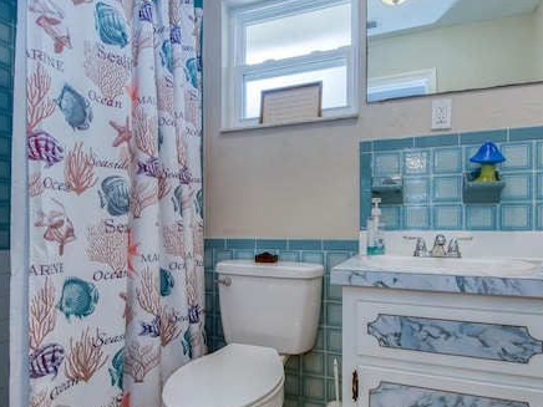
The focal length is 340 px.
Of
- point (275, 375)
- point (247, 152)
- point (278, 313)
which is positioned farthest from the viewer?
point (247, 152)

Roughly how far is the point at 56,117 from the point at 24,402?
79cm

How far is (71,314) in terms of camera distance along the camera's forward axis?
98cm

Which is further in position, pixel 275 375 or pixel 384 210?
pixel 384 210

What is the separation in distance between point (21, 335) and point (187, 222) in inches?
28.6

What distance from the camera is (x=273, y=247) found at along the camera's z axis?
5.32ft

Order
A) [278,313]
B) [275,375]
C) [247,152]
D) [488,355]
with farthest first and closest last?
[247,152], [278,313], [275,375], [488,355]

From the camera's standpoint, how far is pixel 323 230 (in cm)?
154

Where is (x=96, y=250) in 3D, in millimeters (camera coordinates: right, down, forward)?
(-549, 149, 1060)

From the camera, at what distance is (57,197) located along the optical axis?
0.96m

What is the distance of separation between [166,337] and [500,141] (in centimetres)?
151

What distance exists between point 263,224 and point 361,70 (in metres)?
0.82

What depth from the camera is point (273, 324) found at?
139cm

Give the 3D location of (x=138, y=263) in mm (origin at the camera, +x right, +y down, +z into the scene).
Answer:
(-483, 219, 1234)

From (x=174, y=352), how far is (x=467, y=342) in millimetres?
1073

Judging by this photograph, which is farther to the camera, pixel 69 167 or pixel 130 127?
pixel 130 127

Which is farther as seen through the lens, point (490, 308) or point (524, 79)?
point (524, 79)

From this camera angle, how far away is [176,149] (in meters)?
1.43

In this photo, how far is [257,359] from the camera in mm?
1298

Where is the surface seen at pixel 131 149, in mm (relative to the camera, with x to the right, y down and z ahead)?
(-500, -189, 1220)

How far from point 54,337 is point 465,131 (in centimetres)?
157

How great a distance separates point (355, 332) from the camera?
100cm

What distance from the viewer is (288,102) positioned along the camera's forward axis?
1.70m
